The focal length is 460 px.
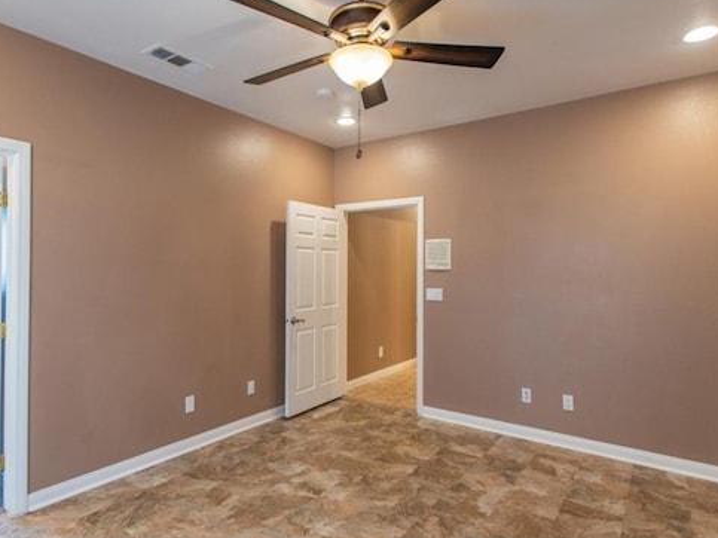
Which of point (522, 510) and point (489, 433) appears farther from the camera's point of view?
point (489, 433)

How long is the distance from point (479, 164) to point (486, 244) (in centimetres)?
76

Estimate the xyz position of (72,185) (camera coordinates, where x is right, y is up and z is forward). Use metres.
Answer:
(-1.87, 0.55, 2.84)

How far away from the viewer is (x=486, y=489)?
3129 mm

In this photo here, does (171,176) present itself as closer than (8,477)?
No

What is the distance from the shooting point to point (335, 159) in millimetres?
5347

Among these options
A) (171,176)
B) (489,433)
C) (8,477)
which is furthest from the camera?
(489,433)

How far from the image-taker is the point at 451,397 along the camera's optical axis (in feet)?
14.8

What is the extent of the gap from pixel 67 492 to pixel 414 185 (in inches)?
154

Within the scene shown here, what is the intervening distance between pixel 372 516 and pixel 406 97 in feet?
10.1

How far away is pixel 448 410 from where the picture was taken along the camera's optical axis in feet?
14.8

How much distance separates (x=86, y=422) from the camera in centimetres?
291

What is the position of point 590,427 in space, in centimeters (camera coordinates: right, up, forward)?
(187, -129, 387)

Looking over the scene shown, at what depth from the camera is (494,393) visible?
429cm

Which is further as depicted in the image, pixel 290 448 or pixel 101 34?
pixel 290 448

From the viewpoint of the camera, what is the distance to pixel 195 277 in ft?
12.1

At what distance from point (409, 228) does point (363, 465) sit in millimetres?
4199

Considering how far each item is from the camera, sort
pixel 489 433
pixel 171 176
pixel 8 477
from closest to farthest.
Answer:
pixel 8 477 < pixel 171 176 < pixel 489 433

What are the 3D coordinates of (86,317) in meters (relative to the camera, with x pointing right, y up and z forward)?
(-1.83, -0.32, 2.91)

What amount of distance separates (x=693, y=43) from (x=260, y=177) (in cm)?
334

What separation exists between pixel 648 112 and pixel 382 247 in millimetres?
3359

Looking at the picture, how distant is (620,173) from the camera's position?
379cm

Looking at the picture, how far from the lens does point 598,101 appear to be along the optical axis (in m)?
3.86
